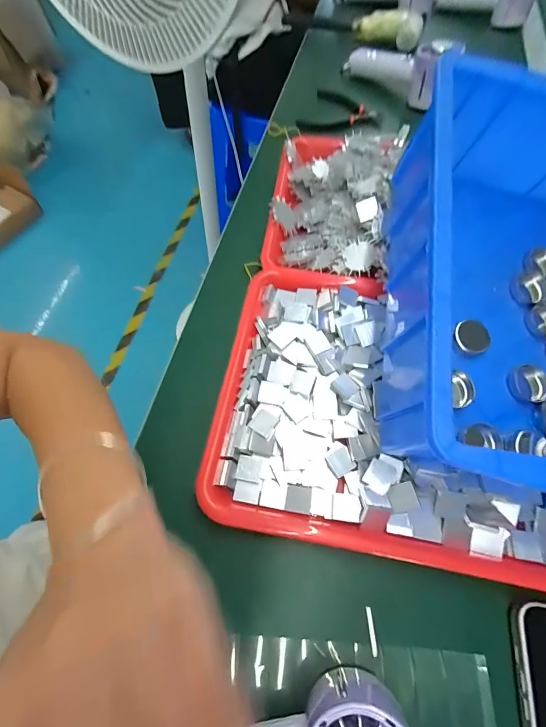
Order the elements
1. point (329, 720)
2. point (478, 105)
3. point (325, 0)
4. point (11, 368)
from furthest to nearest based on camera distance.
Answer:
point (325, 0) > point (478, 105) > point (11, 368) > point (329, 720)

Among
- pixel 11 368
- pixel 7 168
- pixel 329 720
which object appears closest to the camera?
pixel 329 720

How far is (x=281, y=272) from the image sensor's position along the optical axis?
0.373 metres

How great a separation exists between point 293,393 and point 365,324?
94 millimetres

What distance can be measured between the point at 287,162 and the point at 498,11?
2.076ft

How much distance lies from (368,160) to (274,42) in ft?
2.530

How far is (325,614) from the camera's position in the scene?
0.235 meters

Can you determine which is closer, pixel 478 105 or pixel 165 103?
pixel 478 105

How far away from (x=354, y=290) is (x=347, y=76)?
0.511 metres

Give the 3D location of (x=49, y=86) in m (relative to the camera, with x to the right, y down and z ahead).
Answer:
(-0.875, -1.069, 1.411)

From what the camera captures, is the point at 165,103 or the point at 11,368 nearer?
the point at 11,368

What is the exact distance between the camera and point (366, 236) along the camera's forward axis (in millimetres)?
384

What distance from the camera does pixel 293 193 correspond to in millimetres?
451

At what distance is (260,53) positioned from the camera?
0.952 meters

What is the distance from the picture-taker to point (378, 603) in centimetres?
23.9

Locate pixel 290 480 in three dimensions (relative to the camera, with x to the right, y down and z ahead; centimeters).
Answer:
(1.4, 9.9, 27.7)

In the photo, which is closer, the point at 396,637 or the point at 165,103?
the point at 396,637

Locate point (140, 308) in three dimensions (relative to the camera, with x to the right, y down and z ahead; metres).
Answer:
(-0.503, -0.200, 1.305)

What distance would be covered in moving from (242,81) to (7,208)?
1.039 m

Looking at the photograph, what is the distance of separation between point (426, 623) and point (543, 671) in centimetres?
10.4

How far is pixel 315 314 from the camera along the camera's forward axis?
350 mm

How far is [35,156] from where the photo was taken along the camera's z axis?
5.272 ft

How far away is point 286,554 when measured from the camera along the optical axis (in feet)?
0.849
